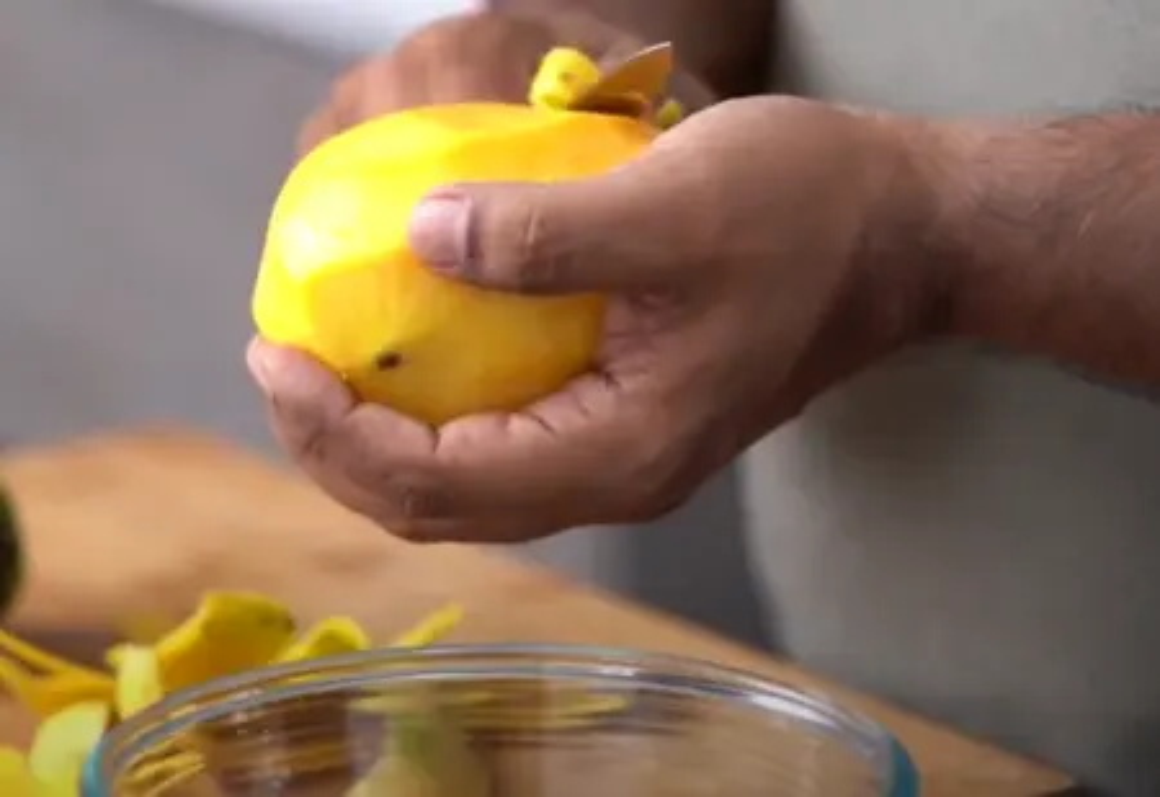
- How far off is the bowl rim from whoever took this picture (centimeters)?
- Around 87.7 cm.
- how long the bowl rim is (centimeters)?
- Around 19.3 cm.
